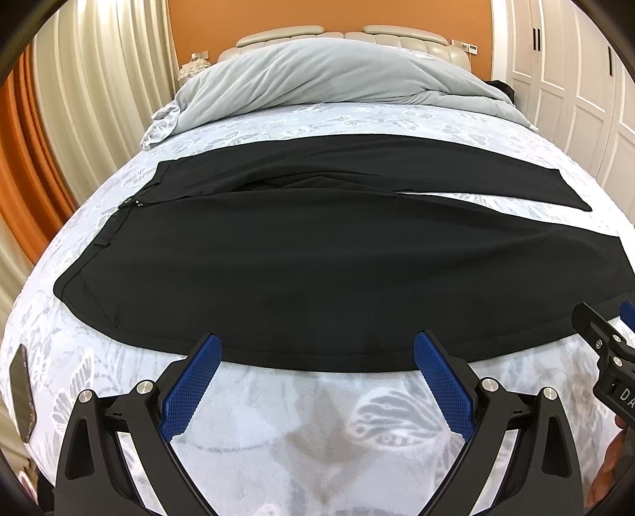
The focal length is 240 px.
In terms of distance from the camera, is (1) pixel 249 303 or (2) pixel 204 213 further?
(2) pixel 204 213

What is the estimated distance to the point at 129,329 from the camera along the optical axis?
0.556 ft

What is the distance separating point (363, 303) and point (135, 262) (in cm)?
24.9

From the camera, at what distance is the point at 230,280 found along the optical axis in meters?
0.198

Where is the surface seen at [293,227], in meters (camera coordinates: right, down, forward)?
(-0.025, -0.039, 0.237)

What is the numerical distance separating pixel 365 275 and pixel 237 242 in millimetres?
124

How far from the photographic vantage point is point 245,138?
0.507 metres

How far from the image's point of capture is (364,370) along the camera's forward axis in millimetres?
143

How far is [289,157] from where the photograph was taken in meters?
0.362

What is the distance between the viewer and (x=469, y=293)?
0.171 m

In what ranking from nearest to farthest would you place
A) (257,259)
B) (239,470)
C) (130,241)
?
(239,470), (257,259), (130,241)

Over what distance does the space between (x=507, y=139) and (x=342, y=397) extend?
2.581 feet

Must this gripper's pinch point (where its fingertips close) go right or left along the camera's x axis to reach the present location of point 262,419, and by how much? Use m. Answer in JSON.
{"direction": "left", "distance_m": 0.034}

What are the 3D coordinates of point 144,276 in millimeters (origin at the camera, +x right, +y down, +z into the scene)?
(-181, 10, 209)

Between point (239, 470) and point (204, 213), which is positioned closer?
point (239, 470)

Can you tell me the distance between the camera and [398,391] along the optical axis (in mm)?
131

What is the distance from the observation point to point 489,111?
72.0 cm

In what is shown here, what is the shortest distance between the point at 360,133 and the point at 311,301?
0.375 meters

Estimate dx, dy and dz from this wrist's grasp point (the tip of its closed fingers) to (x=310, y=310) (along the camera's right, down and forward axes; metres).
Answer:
(-0.005, -0.003, 0.046)

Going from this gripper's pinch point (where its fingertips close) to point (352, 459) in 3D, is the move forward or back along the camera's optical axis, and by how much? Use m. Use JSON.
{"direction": "back", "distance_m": 0.025}

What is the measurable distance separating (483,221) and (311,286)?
203 mm

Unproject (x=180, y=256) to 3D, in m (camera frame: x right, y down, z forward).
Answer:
(-0.141, -0.011, 0.223)

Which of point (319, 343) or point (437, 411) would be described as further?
point (319, 343)

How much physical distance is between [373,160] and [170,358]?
0.352 metres

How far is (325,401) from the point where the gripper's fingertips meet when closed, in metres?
0.047

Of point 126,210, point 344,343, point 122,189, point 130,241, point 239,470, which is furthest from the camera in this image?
point 122,189

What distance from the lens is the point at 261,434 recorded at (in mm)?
119
